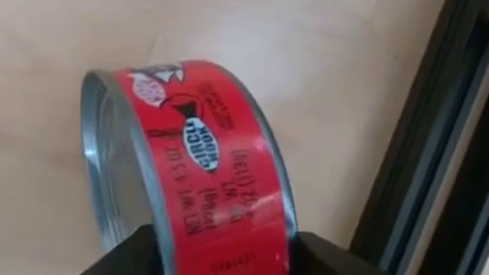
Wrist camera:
To aim the arm at the can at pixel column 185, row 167, jog it 1cm to the left and 2cm up.
